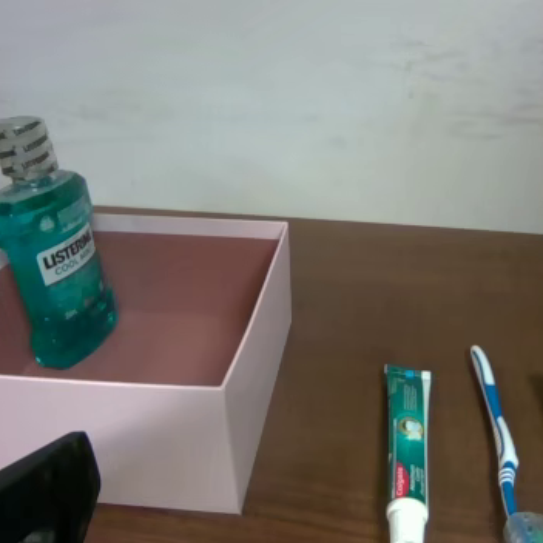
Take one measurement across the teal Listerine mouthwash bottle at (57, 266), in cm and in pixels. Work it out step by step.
Actual size ≈ 17.6 cm
Edges: (8, 119), (87, 356)
Apparent size = √((87 − 8)² + (356 − 119)²) = 250 px
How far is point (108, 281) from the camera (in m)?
0.428
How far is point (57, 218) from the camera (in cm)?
33.1
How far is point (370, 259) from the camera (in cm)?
54.3
